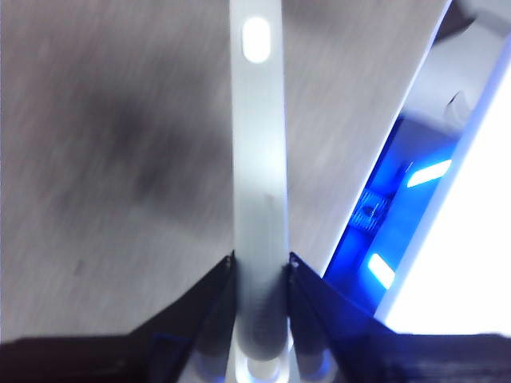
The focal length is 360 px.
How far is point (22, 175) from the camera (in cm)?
25.1
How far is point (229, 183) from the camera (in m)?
0.246
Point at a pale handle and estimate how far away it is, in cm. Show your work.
Position in the image: (257, 159)
Endpoints: (233, 191), (287, 191)
Apparent size = 287 − 233 = 54 px
True size ≈ 1.7 cm
Distance = focal length × true size / apparent size = 360 × 1.7 / 54 = 11.3 cm
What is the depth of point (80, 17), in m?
0.250
